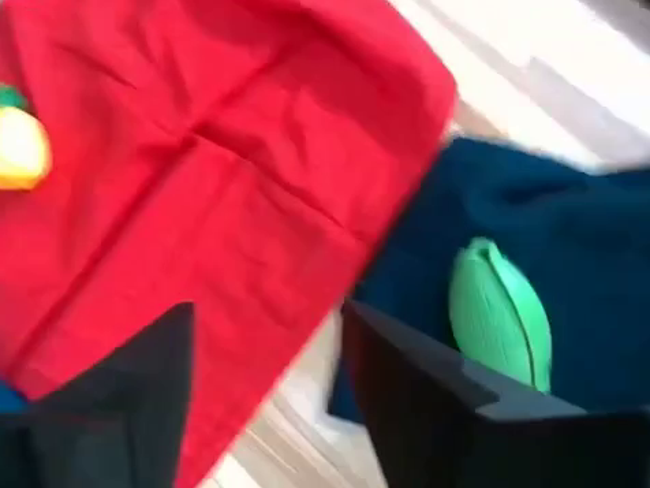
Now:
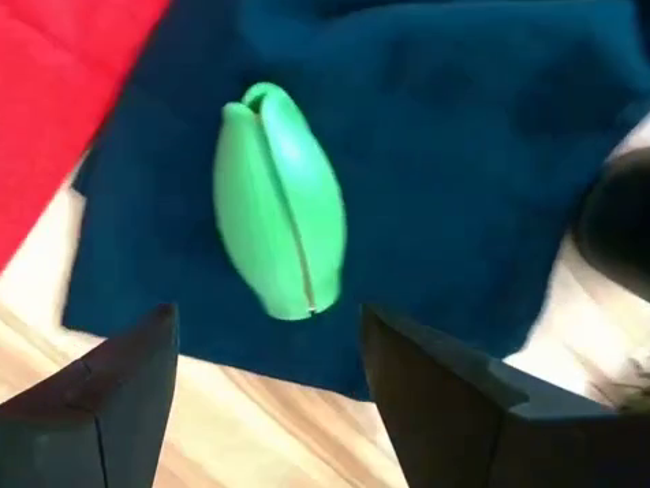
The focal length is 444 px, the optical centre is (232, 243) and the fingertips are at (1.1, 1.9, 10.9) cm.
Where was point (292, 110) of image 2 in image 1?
[506, 255]
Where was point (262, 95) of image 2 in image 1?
[487, 248]
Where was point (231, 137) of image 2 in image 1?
[466, 273]
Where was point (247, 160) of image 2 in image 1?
[482, 286]
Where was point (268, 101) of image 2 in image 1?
[492, 251]
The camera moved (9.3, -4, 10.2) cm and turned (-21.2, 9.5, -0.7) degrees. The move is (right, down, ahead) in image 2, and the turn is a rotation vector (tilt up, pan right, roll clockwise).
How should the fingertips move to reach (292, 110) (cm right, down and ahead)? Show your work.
Match in image 1: (506, 255)
Lens distortion: small
With the camera's turn undone = (506, 255) rotated by (21.2, -9.5, 0.7) degrees = (425, 93)
Disparity in x = 425 − 292 = 133 px
Pixels from centre = 425 − 232 = 193 px
Depth = (focal length × move right − pixels from centre × move ahead) ÷ disparity = (444 × 9.3 − 193 × 10.2) ÷ 133 = (4129.2 − 1968.6) ÷ 133 = 2160.6 ÷ 133 = 16.2 cm
Right of the camera = (x − centre x) × depth ÷ focal length = (292 − 232) × 16.2 ÷ 444 = 2.2 cm
Down from the camera = (y − centre y) × depth ÷ focal length = (110 − 243) × 16.2 ÷ 444 = -4.9 cm
Offset = (right, down, depth) − fingertips = (2.2, -4.9, 16.2) − (1.1, 1.9, 10.9) = (1.1, -6.8, 5.3) cm
Between the fingers? no
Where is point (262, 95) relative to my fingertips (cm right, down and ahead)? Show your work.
Match in image 1: (487, 248)
Lens distortion: small
With the camera's turn undone = (487, 248) rotated by (21.2, -9.5, 0.7) degrees = (410, 85)
Disparity in x = 410 − 262 = 148 px
Pixels from centre = 410 − 232 = 178 px
Depth = (focal length × move right − pixels from centre × move ahead) ÷ disparity = (444 × 9.3 − 178 × 10.2) ÷ 148 = (4129.2 − 1815.6) ÷ 148 = 2313.6 ÷ 148 = 15.6 cm
Right of the camera = (x − centre x) × depth ÷ focal length = (262 − 232) × 15.6 ÷ 444 = 1.1 cm
Down from the camera = (y − centre y) × depth ÷ focal length = (95 − 243) × 15.6 ÷ 444 = -5.2 cm
Offset = (right, down, depth) − fingertips = (1.1, -5.2, 15.6) − (1.1, 1.9, 10.9) = (0.0, -7.1, 4.7) cm
Between the fingers? no
